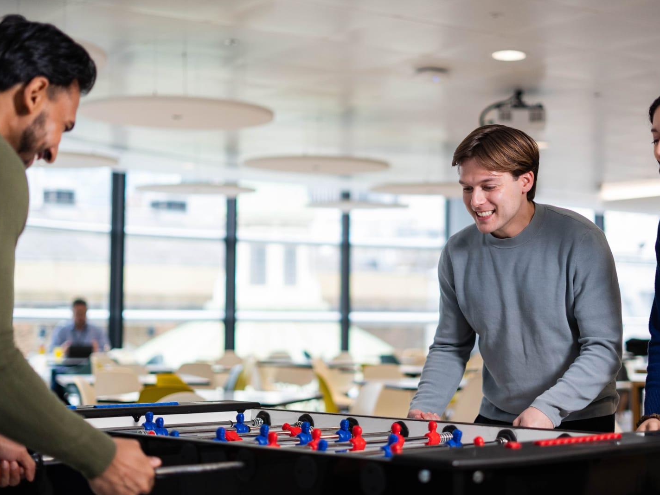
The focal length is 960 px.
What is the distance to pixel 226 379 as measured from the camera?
35.9ft

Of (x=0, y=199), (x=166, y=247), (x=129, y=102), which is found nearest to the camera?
(x=0, y=199)

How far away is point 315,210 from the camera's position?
1627 cm

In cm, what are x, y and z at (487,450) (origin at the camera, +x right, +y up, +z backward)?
(31, -40, -186)

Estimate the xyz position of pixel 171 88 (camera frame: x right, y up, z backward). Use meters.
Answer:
(-1.43, 1.44, -8.76)

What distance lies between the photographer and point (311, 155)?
410 inches

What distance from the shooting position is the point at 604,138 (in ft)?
35.2

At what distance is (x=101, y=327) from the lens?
14214mm

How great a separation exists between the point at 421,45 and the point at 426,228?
10.5 m

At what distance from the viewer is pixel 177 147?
11.9 meters

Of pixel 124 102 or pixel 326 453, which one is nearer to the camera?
pixel 326 453

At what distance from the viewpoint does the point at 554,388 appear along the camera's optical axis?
2.65 m

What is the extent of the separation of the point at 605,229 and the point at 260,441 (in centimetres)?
1661

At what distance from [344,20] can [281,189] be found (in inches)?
369

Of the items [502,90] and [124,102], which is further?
[502,90]

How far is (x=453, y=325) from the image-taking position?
3.14m

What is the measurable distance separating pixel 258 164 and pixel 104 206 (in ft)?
16.3

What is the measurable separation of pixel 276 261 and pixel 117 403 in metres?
11.7

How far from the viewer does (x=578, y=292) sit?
110 inches

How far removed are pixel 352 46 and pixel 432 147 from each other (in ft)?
14.6

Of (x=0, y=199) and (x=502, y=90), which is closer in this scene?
(x=0, y=199)

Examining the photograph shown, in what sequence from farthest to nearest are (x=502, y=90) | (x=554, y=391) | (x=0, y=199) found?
(x=502, y=90), (x=554, y=391), (x=0, y=199)

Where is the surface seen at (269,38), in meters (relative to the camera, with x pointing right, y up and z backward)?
(-0.45, 1.56, -7.18)
